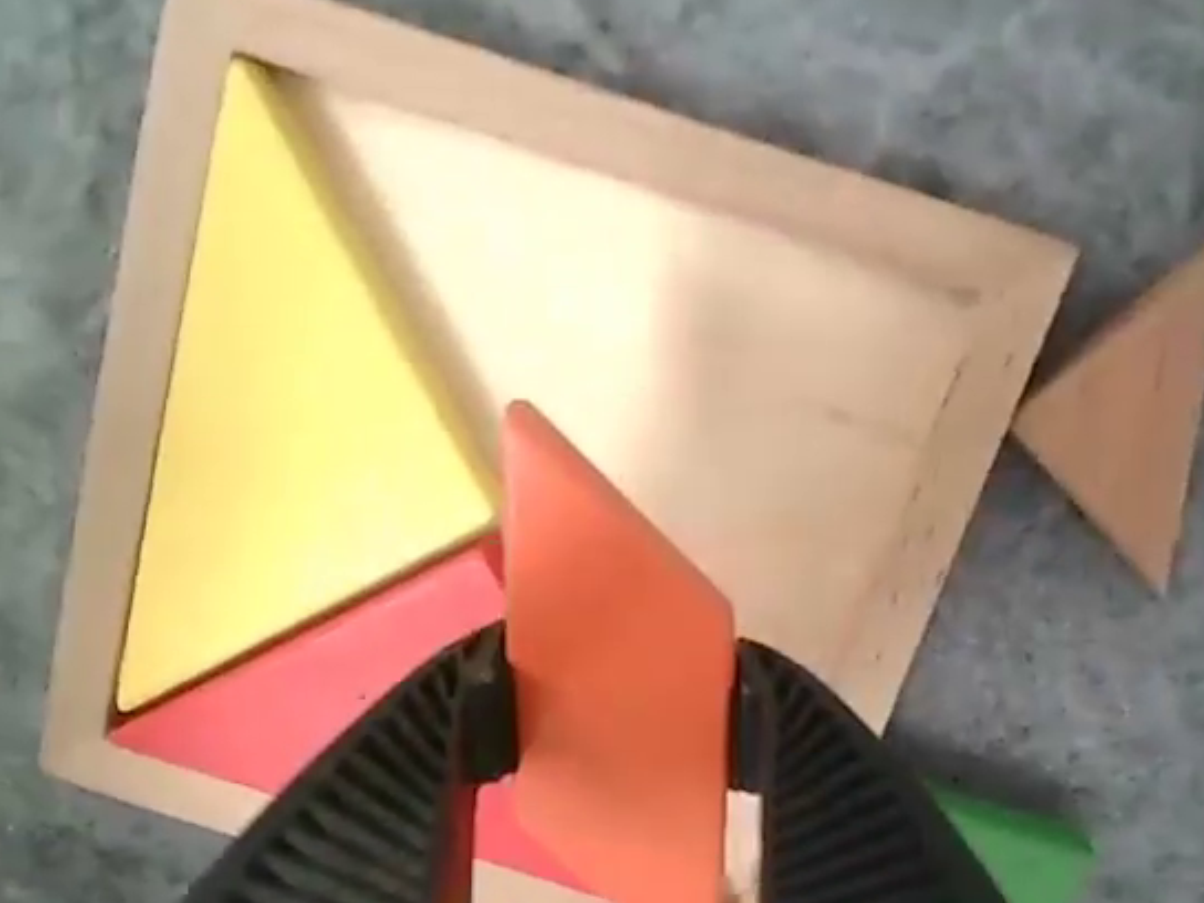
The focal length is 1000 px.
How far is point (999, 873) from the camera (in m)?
0.148
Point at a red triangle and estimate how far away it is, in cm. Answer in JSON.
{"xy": [304, 704], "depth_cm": 15.6}
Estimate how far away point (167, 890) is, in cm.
17.7
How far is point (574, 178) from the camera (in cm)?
14.0
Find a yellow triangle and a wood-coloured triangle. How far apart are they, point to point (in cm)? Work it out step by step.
Yellow triangle: at (275, 417), depth ≈ 14.7 cm
Wood-coloured triangle: at (1127, 406), depth ≈ 13.2 cm
Gap across the image ≈ 11.7 cm
Depth gap = 14.7 - 13.2 = 1.5 cm
Straight-line distance = √(gap across the image² + depth gap²) = √(11.7² + 1.5²) = 11.8 cm
